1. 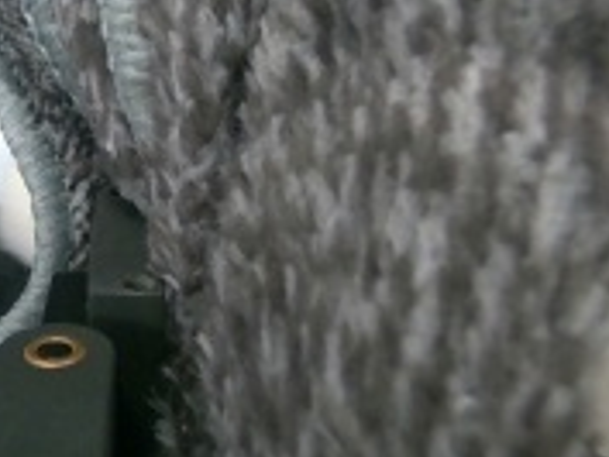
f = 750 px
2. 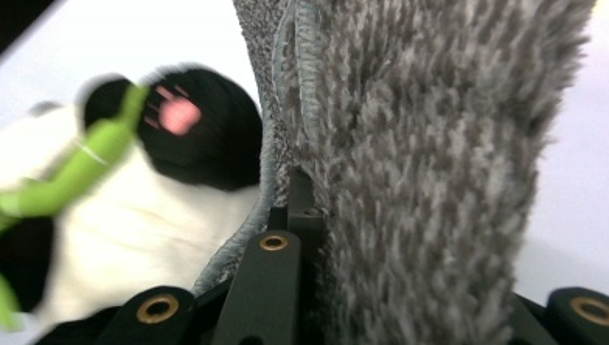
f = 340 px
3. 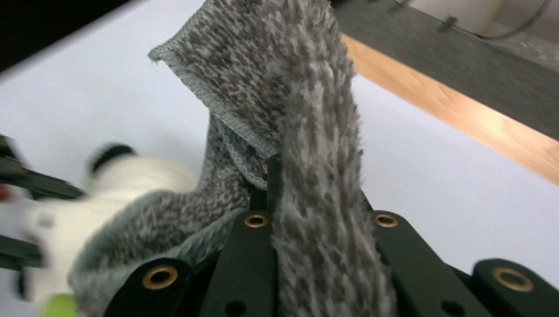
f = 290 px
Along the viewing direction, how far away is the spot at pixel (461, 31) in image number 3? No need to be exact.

Estimated at 131 cm.

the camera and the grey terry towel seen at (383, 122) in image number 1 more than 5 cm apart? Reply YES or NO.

YES

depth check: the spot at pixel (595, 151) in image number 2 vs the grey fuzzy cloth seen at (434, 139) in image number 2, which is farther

The spot at pixel (595, 151) in image number 2 is further.

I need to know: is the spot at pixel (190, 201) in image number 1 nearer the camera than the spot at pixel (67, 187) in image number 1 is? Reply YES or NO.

YES

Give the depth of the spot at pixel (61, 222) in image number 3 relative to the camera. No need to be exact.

Looks like 17 cm.

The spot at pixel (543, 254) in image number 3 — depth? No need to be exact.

Estimated at 24 cm.

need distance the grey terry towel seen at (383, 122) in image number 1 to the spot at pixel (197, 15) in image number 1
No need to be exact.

It comes to 3 cm.

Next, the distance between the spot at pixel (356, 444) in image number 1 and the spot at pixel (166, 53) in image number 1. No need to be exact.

5 cm

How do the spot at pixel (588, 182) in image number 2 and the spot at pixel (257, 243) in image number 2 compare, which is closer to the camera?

The spot at pixel (257, 243) in image number 2 is the nearer one.

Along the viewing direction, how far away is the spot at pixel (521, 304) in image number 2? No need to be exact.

6 cm or so.

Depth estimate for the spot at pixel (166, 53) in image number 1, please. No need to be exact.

That's 8 cm.

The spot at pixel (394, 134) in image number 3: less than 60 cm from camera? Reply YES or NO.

YES

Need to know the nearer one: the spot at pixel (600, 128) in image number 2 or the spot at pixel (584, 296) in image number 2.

The spot at pixel (584, 296) in image number 2, it seems.

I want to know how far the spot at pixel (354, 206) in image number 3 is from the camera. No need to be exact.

Roughly 7 cm.

